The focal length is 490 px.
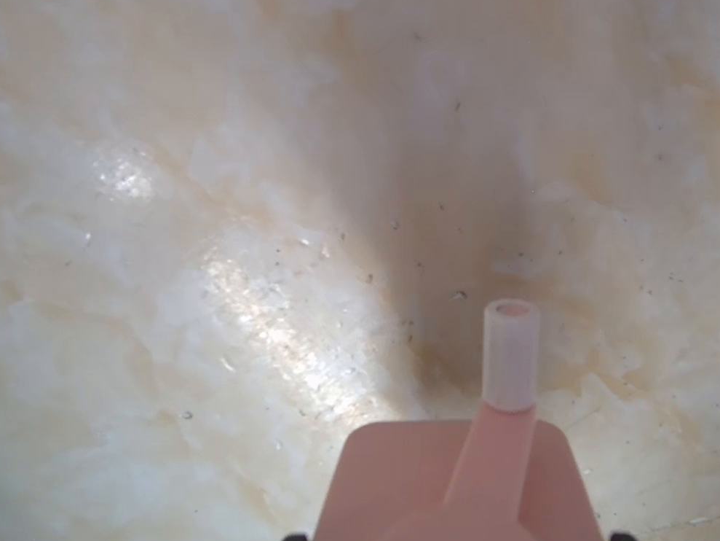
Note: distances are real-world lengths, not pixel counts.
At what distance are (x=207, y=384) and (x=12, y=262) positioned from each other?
0.062 metres

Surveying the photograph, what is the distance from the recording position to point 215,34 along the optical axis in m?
0.142

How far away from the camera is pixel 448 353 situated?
6.61 inches

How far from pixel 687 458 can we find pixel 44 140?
0.797ft

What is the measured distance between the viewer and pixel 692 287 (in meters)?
0.158

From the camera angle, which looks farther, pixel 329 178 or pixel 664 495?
pixel 664 495

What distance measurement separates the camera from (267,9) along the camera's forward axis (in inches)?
5.50

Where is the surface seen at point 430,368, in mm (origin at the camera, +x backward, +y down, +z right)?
(-170, 32, 26)

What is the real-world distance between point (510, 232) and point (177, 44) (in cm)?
10.6

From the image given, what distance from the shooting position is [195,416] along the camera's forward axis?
177mm

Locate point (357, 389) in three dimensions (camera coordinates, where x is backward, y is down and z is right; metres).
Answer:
(-0.173, 0.039, 0.001)

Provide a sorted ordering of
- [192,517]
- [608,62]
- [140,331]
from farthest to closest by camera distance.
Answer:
[192,517]
[140,331]
[608,62]

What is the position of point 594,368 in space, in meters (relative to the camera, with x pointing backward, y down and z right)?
(-0.168, 0.034, 0.087)

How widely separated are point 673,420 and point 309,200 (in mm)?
158

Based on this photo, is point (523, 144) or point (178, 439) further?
point (178, 439)

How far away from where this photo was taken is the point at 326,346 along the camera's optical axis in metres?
0.168

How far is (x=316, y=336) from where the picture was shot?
0.550 ft

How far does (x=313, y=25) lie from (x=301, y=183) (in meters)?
0.041

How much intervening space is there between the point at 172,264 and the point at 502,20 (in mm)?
118

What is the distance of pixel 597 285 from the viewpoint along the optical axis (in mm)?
159

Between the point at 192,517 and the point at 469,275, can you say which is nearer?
the point at 469,275

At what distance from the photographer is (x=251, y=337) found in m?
0.168

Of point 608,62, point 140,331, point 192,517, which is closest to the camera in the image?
point 608,62
